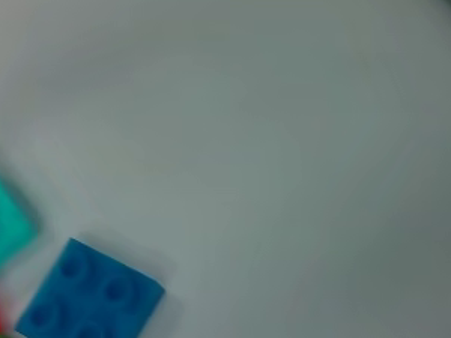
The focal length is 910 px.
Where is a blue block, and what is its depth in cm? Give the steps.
Location: (93, 304)
Endpoints: (44, 282), (137, 335)
Span in the image = √((137 − 44)² + (335 − 282)²) = 107 px
True span ≈ 3.2 cm
Distance = focal length × true span ÷ span in the image = 910 × 3.2 ÷ 107 = 27.2 cm
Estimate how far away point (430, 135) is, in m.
0.268
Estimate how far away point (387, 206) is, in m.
0.263
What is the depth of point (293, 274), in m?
0.262
